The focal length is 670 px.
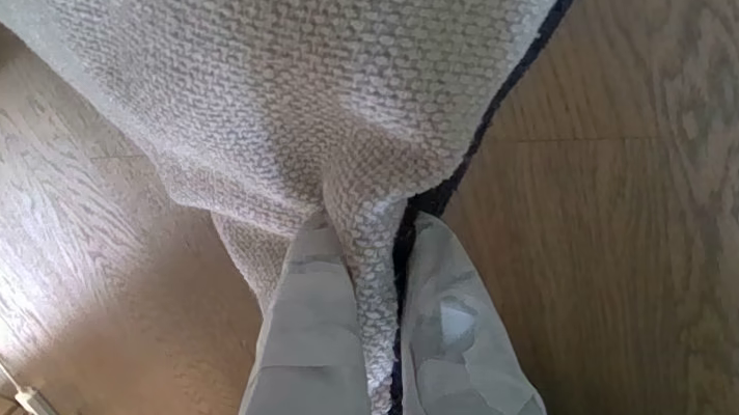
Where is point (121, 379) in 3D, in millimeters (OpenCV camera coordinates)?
(-390, 270, 999)

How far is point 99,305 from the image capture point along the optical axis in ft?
2.875

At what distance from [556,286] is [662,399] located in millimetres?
111

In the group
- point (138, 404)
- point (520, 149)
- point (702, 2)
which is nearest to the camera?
point (702, 2)

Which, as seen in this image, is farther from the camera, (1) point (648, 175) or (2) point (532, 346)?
(2) point (532, 346)

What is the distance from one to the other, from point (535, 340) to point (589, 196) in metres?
0.142

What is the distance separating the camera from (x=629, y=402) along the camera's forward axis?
0.485 m

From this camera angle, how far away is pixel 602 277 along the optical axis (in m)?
0.434

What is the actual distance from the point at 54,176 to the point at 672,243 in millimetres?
612

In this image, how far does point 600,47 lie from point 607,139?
52mm

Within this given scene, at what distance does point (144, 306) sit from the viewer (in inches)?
31.59

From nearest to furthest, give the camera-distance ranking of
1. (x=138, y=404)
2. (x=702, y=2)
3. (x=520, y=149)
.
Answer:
(x=702, y=2), (x=520, y=149), (x=138, y=404)

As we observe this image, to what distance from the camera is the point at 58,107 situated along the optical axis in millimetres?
627

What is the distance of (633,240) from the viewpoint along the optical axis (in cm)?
40.8

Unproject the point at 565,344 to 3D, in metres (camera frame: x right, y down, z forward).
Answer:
(0.139, 0.099, 0.486)

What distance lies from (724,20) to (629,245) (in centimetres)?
14.1

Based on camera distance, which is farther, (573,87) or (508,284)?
(508,284)

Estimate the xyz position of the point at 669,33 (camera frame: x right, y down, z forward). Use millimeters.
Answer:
(138, -79, 330)

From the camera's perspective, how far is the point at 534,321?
19.20 inches

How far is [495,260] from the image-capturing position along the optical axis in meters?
0.472

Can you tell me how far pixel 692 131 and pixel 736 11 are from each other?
0.203 feet

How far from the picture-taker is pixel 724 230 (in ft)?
1.233
